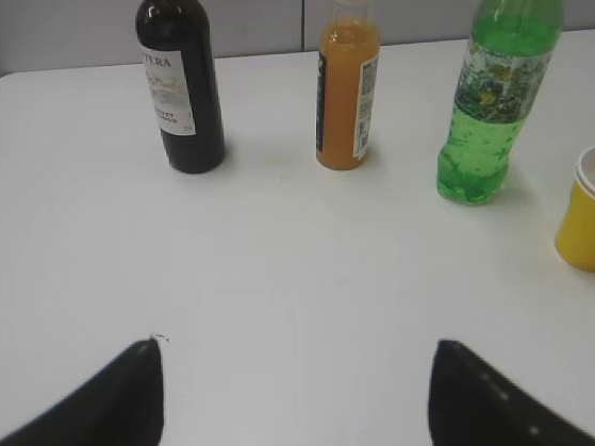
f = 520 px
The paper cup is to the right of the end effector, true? yes
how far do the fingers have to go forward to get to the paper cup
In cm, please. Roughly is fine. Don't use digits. twenty-six centimetres
